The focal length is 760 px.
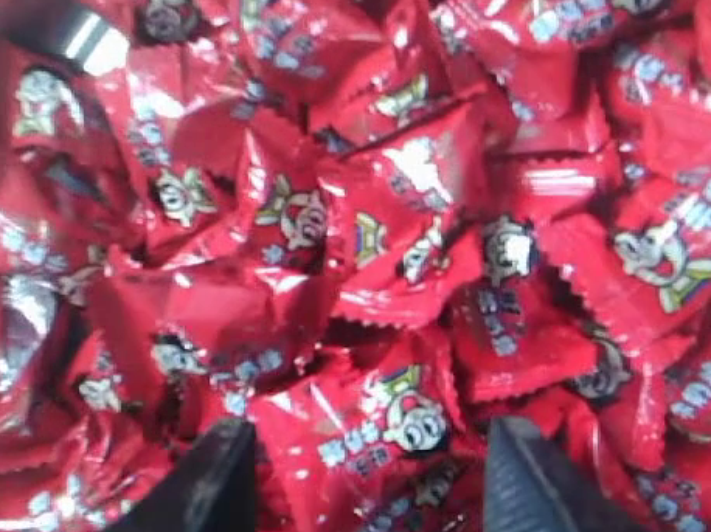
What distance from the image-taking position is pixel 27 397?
15.8 cm

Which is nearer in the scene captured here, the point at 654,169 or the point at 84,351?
the point at 654,169

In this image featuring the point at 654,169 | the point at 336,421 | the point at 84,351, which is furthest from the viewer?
the point at 84,351

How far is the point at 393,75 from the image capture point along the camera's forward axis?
128mm

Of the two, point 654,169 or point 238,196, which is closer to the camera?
point 654,169

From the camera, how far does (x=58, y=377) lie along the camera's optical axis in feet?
0.534

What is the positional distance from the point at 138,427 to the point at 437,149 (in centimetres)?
8.1

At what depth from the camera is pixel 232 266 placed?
5.54 inches

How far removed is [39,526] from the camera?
16.0 cm

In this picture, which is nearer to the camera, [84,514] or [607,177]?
[607,177]

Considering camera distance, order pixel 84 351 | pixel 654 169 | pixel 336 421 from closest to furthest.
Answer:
pixel 654 169 → pixel 336 421 → pixel 84 351

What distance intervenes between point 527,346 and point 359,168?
1.64 inches

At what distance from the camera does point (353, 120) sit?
134mm

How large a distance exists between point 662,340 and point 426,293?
1.45 inches

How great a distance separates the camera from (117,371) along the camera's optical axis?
0.147 metres

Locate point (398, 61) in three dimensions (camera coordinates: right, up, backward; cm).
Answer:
(0.7, 3.4, -12.7)

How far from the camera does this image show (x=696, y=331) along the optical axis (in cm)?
11.4

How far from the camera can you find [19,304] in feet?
0.523

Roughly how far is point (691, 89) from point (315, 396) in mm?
83

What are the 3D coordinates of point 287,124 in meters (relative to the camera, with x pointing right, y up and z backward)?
(-0.013, 0.027, -0.144)

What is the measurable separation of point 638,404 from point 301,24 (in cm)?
8.6

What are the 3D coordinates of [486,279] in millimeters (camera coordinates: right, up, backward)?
(22, -2, -127)

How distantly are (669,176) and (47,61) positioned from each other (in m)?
0.121
